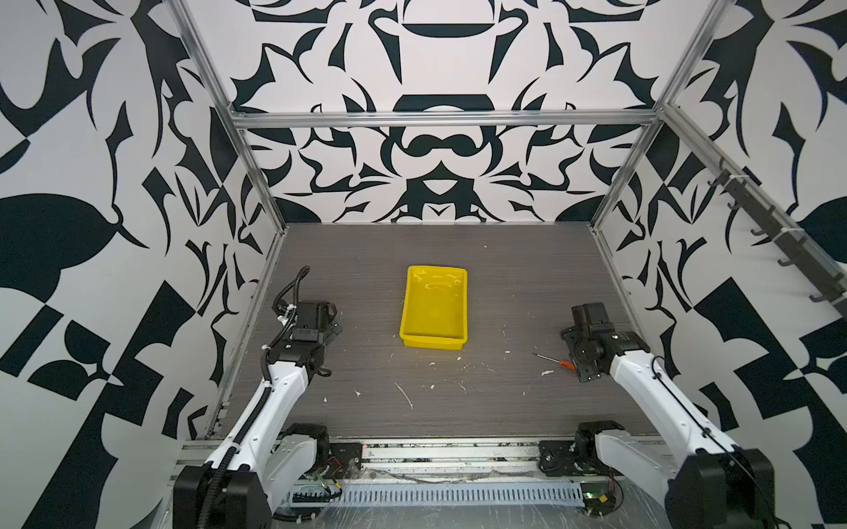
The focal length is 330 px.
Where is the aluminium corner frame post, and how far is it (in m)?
(257, 177), 1.094 m
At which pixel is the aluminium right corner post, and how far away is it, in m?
(643, 142), 0.996 m
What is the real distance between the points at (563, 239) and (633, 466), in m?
0.816
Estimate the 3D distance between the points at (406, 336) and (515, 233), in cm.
61.4
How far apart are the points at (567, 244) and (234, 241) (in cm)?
110.9
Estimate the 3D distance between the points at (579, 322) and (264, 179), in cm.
104.0
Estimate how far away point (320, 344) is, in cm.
66.7
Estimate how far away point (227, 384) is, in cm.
91.6
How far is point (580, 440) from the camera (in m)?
0.673
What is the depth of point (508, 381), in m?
0.876
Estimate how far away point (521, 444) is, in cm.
78.4
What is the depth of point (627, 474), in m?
0.565
